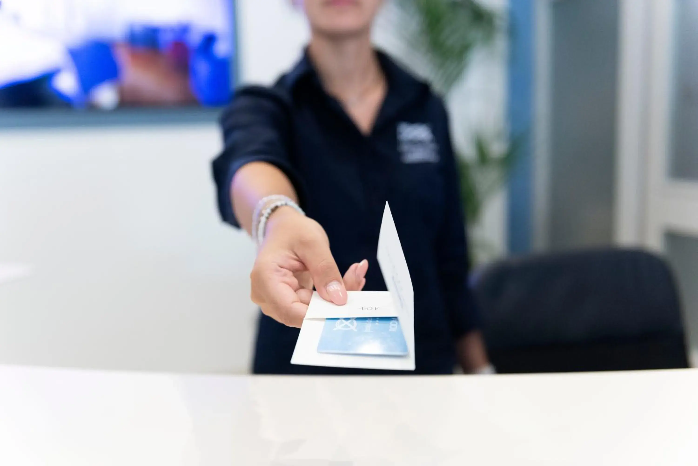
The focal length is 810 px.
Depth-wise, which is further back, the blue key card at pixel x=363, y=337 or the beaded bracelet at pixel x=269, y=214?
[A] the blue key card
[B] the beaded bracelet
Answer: [B]
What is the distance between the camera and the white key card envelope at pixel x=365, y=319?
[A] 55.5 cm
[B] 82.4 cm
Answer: [B]
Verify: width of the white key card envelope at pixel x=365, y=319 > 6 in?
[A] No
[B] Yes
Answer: [A]
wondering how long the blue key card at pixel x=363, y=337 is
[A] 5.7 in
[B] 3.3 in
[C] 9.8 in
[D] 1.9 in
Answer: [B]
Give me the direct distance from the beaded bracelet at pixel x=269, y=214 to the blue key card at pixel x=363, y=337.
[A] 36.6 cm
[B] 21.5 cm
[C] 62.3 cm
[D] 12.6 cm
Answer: [B]
